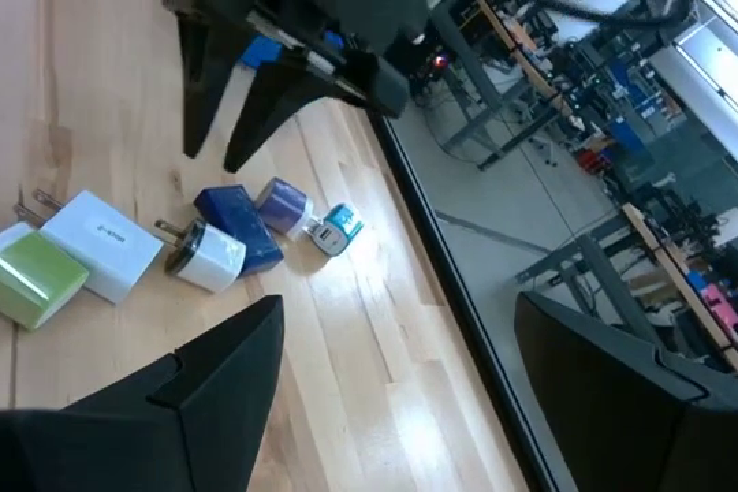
Viewed from the camera, which direction does the green charger at (18, 272) move if it trades places with the white charger at (205, 260): left or right?
right
Counting items across the picture from one side, which side, left or right, should you count from for the green charger at (18, 272) to be counted before the white charger at (205, 260)?
left
